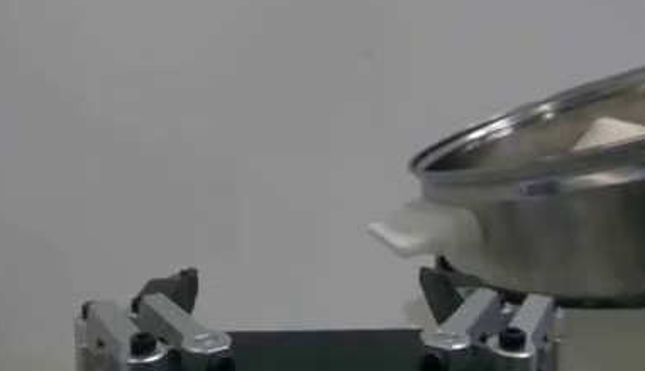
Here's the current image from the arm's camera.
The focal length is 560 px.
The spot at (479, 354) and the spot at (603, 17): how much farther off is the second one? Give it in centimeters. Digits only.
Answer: 51.6
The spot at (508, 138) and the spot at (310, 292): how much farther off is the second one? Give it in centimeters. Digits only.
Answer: 19.9
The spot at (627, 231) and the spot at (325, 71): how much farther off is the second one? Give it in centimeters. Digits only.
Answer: 40.2
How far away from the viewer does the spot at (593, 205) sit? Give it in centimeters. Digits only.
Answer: 25.1
